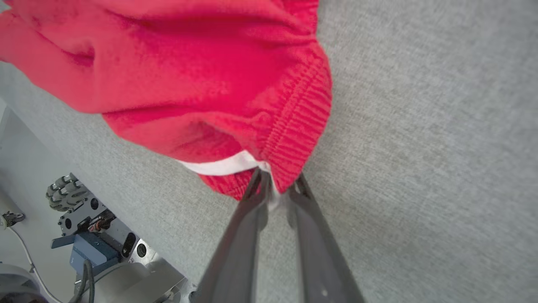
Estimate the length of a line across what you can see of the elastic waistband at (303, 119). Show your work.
Physical span ≈ 2.1 cm
Edges: (282, 111), (324, 127)
Apparent span = √((324 - 282)² + (127 - 111)²) = 45 px
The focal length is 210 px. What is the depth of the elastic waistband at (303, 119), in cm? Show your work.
Distance = focal length · physical span / apparent span = 210 · 2.1 / 45 = 9.8 cm
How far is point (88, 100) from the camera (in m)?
0.13
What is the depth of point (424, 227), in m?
0.09
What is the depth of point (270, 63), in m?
0.10
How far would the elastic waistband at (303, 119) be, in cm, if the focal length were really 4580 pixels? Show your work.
Distance = focal length · physical span / apparent span = 4580 · 2.1 / 45 = 213.7 cm
